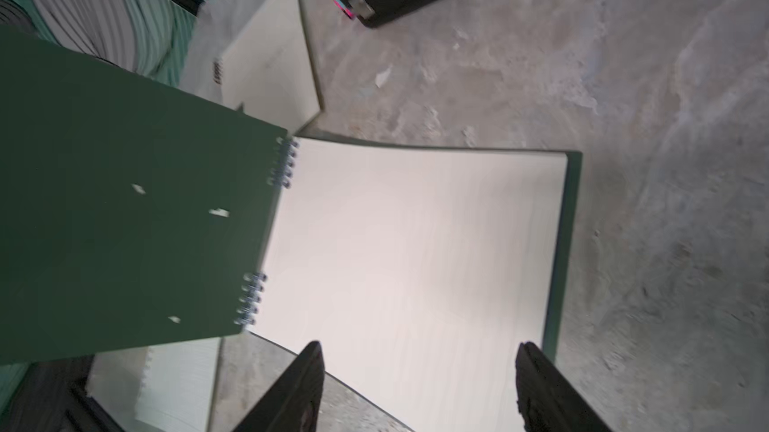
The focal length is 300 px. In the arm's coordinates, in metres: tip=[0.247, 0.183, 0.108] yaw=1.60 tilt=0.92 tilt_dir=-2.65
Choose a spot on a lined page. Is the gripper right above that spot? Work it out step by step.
Lined page: pixel (406, 265)
Going straight down, the gripper lands at: (506, 333)
Offset right in the picture ≈ -0.072 m
Offset up in the picture ≈ 0.040 m
Picture right, in the arm's axes = (cos(yaw), sin(yaw)) = (cos(1.60), sin(1.60)) = (-0.029, 1.000)
Picture up, in the arm's axes = (-sin(yaw), cos(yaw)) = (-1.000, -0.029)
Move = offset right * picture right + offset up * picture up = -0.072 * (-0.029, 1.000) + 0.040 * (-1.000, -0.029) = (-0.038, -0.073) m
New position = tip + move = (0.247, 0.183) + (-0.038, -0.073) = (0.209, 0.110) m
Distance to move = sqrt((-0.038)^2 + (-0.073)^2) = 0.082 m
Lined up (within 0.02 m)? 0.082 >= 0.02, so no
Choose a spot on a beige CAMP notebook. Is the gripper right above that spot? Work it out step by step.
Beige CAMP notebook: pixel (264, 73)
Going straight down, the gripper lands at: (506, 333)
Offset right in the picture ≈ -0.306 m
Offset up in the picture ≈ 0.295 m
Picture right, in the arm's axes = (cos(yaw), sin(yaw)) = (cos(1.60), sin(1.60)) = (-0.029, 1.000)
Picture up, in the arm's axes = (-sin(yaw), cos(yaw)) = (-1.000, -0.029)
Move = offset right * picture right + offset up * picture up = -0.306 * (-0.029, 1.000) + 0.295 * (-1.000, -0.029) = (-0.286, -0.315) m
New position = tip + move = (0.247, 0.183) + (-0.286, -0.315) = (-0.039, -0.132) m
Distance to move = sqrt((-0.286)^2 + (-0.315)^2) = 0.425 m
Lined up (within 0.02 m)? 0.425 >= 0.02, so no
